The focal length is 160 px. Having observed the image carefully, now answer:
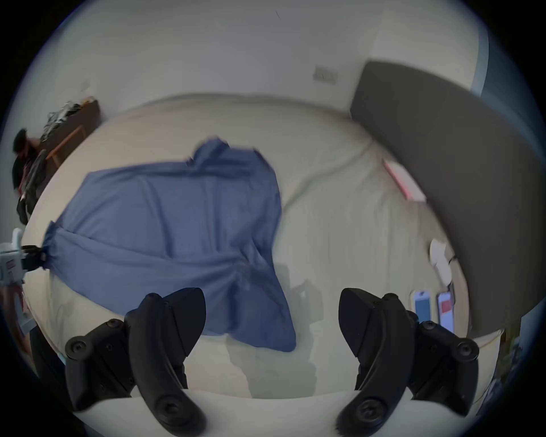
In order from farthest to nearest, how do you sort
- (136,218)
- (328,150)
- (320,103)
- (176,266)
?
(320,103) > (328,150) > (136,218) > (176,266)

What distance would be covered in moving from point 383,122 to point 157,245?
105.9 cm

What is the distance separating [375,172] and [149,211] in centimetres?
65.8

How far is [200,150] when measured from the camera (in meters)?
0.367

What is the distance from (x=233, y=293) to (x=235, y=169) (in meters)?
0.270

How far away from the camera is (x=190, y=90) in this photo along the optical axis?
830 millimetres

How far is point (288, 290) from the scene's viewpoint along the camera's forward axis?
22.5 cm

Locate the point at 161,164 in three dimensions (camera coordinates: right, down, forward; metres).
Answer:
(-0.313, -0.153, 0.364)

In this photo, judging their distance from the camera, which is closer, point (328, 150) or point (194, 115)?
point (328, 150)

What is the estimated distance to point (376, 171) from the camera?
476mm

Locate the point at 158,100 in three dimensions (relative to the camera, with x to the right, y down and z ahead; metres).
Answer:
(-0.893, -0.922, 0.820)

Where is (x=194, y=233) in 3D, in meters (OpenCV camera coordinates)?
(-0.137, 0.026, 0.261)

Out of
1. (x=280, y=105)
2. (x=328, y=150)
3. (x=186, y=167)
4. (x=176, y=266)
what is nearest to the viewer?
(x=176, y=266)

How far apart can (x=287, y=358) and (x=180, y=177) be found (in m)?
0.417

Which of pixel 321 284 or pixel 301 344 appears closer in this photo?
pixel 301 344

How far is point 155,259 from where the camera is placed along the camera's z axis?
8.70 inches

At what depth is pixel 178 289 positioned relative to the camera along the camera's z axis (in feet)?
0.658

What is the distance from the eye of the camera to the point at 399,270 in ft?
0.850

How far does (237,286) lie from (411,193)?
0.623 m

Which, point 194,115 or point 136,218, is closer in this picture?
point 136,218

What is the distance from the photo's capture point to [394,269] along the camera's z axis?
26.0 centimetres

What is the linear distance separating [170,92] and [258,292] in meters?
1.423

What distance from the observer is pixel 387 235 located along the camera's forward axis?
0.310 meters
